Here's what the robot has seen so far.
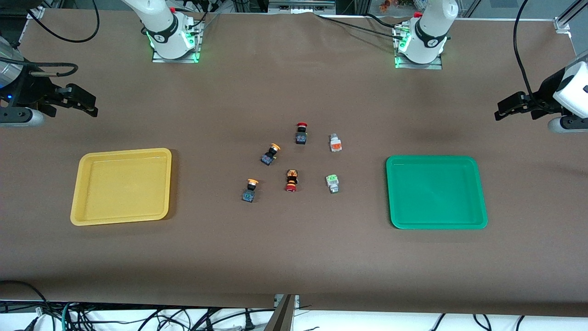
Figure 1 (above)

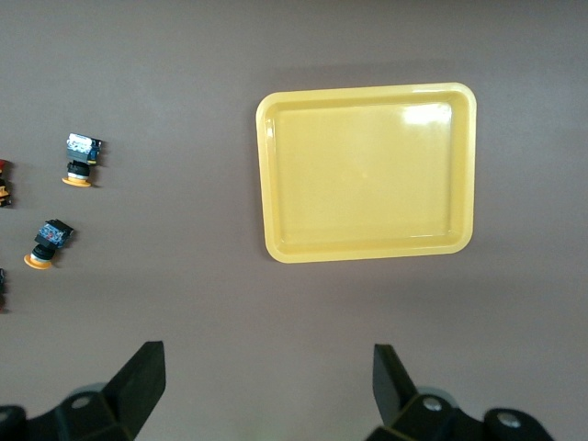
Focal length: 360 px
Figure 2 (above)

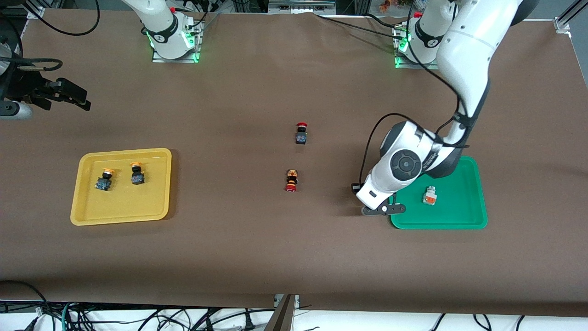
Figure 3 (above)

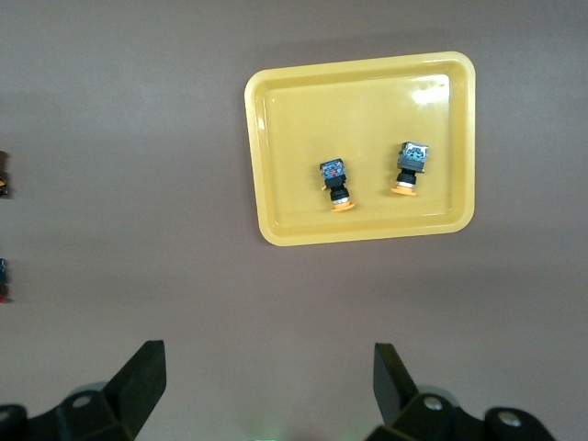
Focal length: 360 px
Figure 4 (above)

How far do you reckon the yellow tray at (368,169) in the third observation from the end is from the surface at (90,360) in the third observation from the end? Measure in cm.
roughly 58.9 centimeters
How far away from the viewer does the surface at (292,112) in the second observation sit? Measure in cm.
About 56.0 centimeters from the camera.
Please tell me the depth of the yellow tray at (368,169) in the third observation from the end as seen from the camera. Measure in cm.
It's 57.4 centimeters away.
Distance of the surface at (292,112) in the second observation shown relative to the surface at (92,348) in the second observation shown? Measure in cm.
Straight line: 53.8 centimeters.
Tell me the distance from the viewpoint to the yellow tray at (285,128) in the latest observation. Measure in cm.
Close to 55.3 centimeters.
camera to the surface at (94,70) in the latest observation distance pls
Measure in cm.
Roughly 54.4 centimeters.
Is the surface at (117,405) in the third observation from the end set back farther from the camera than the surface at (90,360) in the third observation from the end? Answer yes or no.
No.
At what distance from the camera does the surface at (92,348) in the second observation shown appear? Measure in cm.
I'd say 62.7 centimeters.
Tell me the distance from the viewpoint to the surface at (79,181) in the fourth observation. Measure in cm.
The surface at (79,181) in the fourth observation sits about 57.8 centimeters away.
